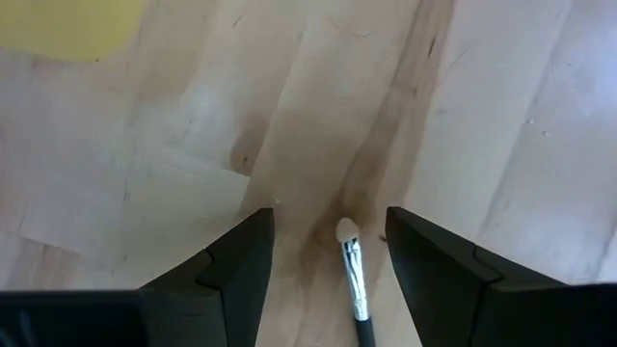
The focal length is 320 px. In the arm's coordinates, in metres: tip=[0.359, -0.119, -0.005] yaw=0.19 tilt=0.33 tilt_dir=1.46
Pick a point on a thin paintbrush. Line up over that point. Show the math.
Thin paintbrush: at (354, 280)
Where the gripper would land: (334, 220)
Offset right in the image ≈ 0.008 m
Offset up in the image ≈ -0.022 m
Image right, in the arm's axes = (cos(yaw), sin(yaw)) = (cos(0.19), sin(0.19)) = (0.982, 0.189)
Image up, in the arm's axes = (-sin(yaw), cos(yaw)) = (-0.189, 0.982)
Move = offset right × image right + offset up × image up = 0.008 × (0.982, 0.189) + (-0.022) × (-0.189, 0.982) = (0.012, -0.020) m
New position = tip + move = (0.359, -0.119) + (0.012, -0.020) = (0.371, -0.139) m
Distance to move = √(0.012² + (-0.020)²) = 0.023 m
Lined up before moving (within 0.02 m)? 0.023 ≥ 0.02, so no
